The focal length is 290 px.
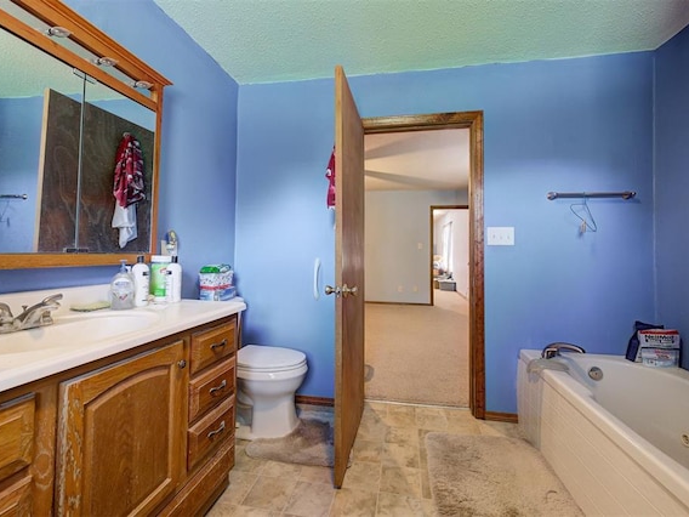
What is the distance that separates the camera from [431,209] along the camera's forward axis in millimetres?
5712

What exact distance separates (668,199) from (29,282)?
3.07 m

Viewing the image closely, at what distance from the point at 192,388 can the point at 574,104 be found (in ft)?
8.51

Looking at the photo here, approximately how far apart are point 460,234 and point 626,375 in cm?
605

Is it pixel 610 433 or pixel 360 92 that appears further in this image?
pixel 360 92

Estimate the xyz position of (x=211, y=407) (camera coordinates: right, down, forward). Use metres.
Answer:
(-0.54, 0.61, 1.19)

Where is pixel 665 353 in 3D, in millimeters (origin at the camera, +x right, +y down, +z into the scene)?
(1753, 520, 1539)

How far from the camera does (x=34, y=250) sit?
1038mm

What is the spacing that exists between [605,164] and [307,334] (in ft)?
7.36

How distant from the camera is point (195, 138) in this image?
5.91 feet

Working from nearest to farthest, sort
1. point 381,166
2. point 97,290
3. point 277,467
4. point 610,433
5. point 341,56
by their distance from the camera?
1. point 610,433
2. point 97,290
3. point 277,467
4. point 341,56
5. point 381,166

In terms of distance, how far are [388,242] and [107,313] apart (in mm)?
5143

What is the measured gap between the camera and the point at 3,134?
3.16 feet

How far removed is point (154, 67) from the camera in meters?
1.52

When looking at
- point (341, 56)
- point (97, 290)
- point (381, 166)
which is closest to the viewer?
point (97, 290)

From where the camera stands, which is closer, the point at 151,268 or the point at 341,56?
the point at 151,268

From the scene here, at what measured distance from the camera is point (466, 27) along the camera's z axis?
158 cm

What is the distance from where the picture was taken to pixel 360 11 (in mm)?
1496

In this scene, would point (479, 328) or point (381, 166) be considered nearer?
point (479, 328)

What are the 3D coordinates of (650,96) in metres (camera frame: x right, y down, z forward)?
(1.88, -0.99, 1.73)

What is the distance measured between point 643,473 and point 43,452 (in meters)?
1.67

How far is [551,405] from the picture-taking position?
4.75 ft

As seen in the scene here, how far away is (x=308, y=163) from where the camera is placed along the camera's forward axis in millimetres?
2110
